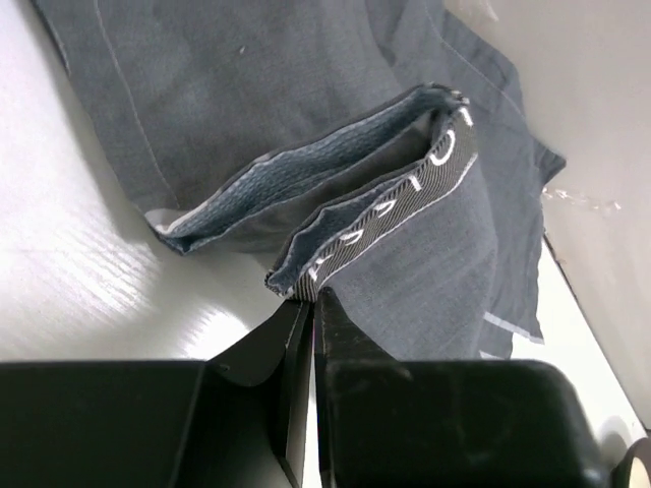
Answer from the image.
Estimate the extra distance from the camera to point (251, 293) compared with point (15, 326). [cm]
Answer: Something like 5.8 cm.
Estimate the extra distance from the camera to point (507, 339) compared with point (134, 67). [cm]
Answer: Something like 17.7 cm.
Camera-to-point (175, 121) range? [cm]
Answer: Somewhere near 16.4 cm.
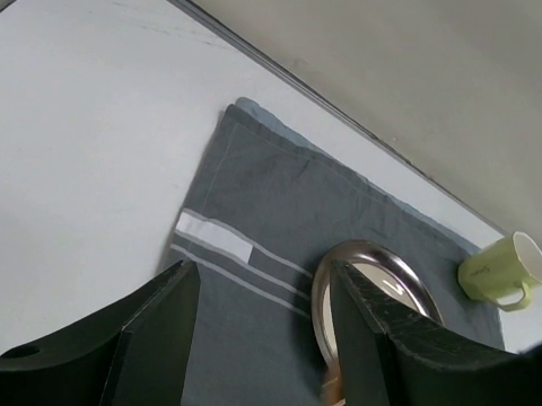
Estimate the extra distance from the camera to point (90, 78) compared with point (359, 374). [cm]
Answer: Something like 40.8 cm.
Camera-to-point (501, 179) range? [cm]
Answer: Somewhere near 81.8 cm.
